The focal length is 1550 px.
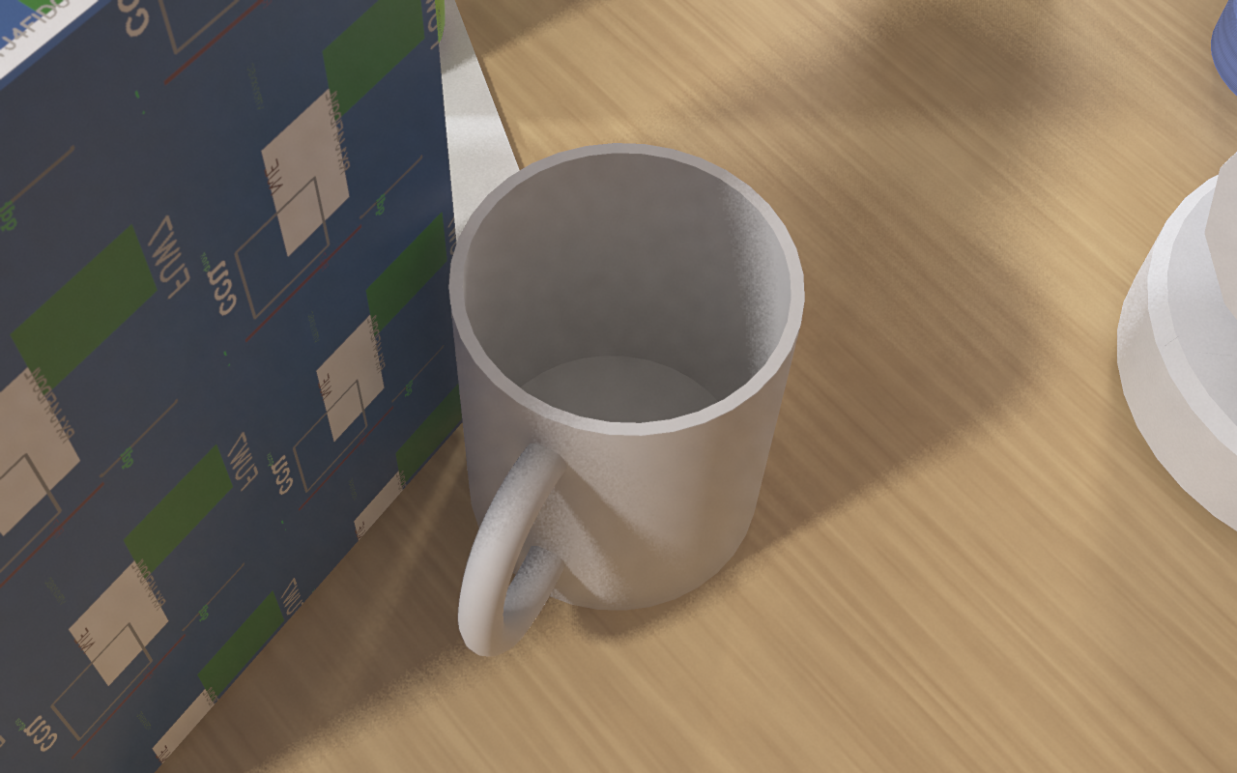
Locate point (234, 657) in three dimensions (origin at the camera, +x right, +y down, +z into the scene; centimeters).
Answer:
(-9.4, 6.6, 37.7)

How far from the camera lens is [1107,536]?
41.8 centimetres

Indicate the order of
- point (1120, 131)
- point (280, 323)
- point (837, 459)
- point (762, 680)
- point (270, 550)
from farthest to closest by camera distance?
point (1120, 131), point (837, 459), point (762, 680), point (270, 550), point (280, 323)

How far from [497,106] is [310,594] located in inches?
6.83

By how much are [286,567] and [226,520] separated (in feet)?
0.14

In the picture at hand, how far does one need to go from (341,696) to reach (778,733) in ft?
0.36

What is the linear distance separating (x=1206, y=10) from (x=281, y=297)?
0.36 metres

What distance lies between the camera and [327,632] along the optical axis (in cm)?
39.6

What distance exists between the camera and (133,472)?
29.1 cm

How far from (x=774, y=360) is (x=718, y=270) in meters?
0.06

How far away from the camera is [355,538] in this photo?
40.3 cm

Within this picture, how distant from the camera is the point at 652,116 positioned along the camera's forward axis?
489 millimetres

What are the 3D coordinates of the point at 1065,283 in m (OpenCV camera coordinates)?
(0.133, -0.031, 0.461)

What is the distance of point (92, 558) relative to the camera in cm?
29.5

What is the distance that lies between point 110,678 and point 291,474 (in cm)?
5.8

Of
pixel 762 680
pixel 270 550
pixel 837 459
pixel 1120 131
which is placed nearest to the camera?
pixel 270 550

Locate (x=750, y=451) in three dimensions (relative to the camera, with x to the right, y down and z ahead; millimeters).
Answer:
(30, 15, 356)

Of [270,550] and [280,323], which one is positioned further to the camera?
[270,550]

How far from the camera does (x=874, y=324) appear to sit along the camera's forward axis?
0.45m

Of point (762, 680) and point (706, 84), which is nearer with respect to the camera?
point (762, 680)

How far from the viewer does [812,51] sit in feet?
1.66

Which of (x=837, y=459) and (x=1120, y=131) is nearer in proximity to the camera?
(x=837, y=459)

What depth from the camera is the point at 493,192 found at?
354 millimetres
